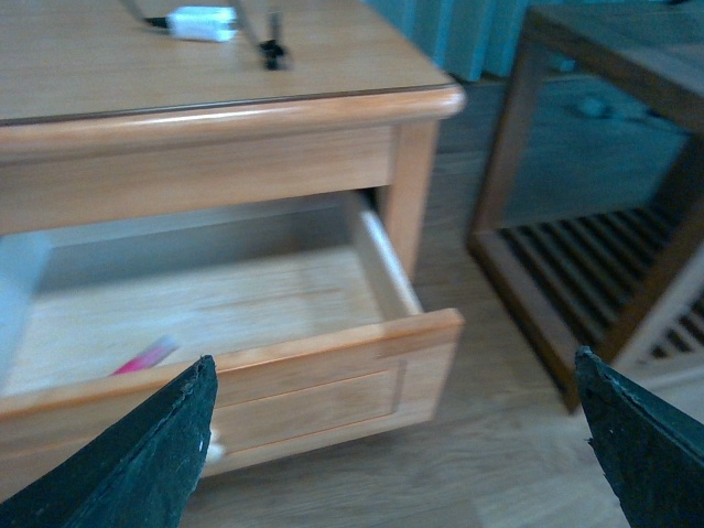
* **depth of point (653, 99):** 18 in
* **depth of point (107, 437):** 3 in
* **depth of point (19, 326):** 16 in
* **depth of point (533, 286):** 31 in
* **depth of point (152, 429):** 3 in
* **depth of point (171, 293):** 18 in
